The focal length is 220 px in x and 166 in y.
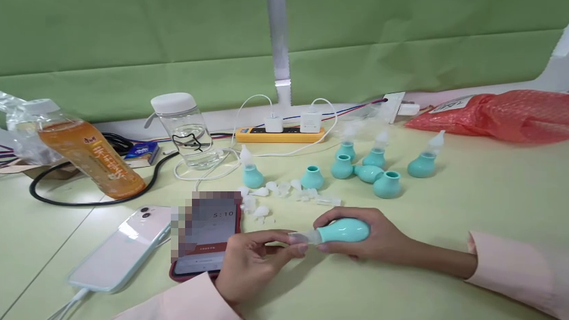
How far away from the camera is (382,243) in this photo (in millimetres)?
212

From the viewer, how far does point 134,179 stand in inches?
14.64

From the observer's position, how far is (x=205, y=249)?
257 millimetres

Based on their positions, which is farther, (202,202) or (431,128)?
(431,128)

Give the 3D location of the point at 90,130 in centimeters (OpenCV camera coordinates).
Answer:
(-27.8, -5.6, 30.0)

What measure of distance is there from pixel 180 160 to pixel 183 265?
0.309 metres

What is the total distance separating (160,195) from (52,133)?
18.1cm

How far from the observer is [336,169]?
38.5cm

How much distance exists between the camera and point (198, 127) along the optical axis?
0.422 meters

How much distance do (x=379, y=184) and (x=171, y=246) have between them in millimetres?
317

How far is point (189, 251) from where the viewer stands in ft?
0.836

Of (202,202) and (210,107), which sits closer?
(202,202)

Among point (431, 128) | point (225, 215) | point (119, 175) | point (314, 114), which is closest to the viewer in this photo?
point (225, 215)

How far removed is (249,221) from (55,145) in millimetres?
293

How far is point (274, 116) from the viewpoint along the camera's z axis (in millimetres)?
501

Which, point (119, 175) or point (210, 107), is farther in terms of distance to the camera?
point (210, 107)

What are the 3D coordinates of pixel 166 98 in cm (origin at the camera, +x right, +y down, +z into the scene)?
(-19.1, -13.1, 35.1)

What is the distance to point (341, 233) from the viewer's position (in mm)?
223

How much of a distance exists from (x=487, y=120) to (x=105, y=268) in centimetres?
73.3

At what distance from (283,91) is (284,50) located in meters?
0.125

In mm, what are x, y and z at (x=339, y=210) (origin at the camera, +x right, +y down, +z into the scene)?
(61, 74, 240)

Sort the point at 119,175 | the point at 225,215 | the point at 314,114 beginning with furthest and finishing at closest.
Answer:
the point at 314,114 → the point at 119,175 → the point at 225,215

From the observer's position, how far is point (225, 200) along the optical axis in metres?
0.330
